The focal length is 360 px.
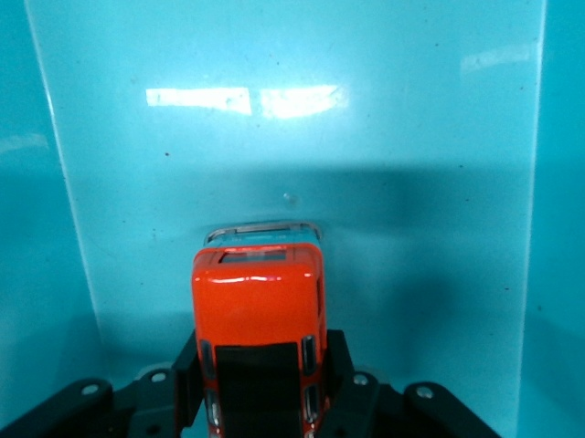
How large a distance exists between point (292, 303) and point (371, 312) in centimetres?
7.1

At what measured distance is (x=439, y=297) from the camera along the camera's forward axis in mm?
174

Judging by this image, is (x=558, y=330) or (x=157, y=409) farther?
(x=558, y=330)

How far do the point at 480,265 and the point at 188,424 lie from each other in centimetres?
14.4

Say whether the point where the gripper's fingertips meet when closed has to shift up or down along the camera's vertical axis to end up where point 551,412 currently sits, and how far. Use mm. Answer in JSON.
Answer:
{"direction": "down", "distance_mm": 30}

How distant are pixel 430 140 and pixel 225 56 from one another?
0.322 ft

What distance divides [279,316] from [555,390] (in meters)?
0.137

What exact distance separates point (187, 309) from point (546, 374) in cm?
17.5

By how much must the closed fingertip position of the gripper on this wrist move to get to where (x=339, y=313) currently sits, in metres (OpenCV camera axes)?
(0.033, -0.013, 0.014)

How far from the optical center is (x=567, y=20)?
0.449 feet

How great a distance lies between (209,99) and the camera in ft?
0.521

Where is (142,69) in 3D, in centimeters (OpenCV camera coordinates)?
(-6.8, -6.8, 15.7)

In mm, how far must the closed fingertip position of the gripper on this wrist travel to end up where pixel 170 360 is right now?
63

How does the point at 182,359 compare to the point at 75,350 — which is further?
the point at 75,350

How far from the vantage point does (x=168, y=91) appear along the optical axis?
15.9 centimetres

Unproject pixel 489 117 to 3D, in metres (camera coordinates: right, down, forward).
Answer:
(0.086, -0.046, 0.155)

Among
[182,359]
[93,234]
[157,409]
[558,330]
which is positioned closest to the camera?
[157,409]

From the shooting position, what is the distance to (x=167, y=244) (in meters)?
0.174

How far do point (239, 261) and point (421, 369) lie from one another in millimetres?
120

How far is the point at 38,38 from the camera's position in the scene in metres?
0.156

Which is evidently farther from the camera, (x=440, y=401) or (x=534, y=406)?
(x=534, y=406)

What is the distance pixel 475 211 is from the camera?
0.164 m

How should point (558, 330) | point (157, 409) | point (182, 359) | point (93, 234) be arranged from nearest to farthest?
point (157, 409), point (182, 359), point (558, 330), point (93, 234)

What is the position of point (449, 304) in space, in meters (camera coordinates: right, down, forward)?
(0.076, 0.042, 0.174)

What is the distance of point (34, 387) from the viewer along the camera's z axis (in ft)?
0.484

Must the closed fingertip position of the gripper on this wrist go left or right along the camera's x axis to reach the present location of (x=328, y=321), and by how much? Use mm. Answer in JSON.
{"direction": "right", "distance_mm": 28}

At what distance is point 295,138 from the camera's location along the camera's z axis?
0.161 metres
